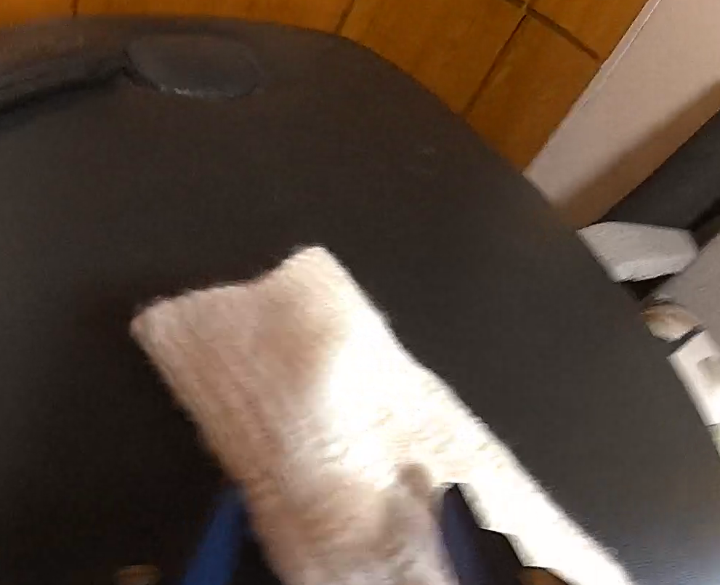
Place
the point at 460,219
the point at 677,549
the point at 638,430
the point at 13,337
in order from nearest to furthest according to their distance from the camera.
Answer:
the point at 13,337
the point at 677,549
the point at 638,430
the point at 460,219

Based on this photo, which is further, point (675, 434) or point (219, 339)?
point (675, 434)

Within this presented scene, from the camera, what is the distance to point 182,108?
24.2cm

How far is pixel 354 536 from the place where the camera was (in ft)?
0.352

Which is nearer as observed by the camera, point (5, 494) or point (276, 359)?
point (5, 494)

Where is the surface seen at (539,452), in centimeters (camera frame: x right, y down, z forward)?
(7.3, 6.1, 16.0)

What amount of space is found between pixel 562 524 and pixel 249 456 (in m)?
0.119

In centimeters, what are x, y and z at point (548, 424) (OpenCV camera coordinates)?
(8.1, 5.3, 17.3)

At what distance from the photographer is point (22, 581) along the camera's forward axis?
2.68 inches

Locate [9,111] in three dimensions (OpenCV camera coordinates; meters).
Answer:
(-0.202, -0.120, 0.188)

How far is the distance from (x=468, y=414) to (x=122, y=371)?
12.1 cm

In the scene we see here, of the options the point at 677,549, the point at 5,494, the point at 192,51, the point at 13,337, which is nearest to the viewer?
the point at 5,494

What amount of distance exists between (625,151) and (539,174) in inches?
11.28

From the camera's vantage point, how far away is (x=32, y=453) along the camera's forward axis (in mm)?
93

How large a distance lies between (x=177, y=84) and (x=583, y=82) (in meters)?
1.127

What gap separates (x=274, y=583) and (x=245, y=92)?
29.3 cm

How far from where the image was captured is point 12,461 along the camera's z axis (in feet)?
0.290

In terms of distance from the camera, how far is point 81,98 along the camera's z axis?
0.716ft

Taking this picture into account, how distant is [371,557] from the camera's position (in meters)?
0.105

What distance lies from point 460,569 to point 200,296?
0.111 metres

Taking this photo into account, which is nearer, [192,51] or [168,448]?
[168,448]

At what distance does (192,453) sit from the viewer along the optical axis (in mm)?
113

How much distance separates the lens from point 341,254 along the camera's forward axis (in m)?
0.196
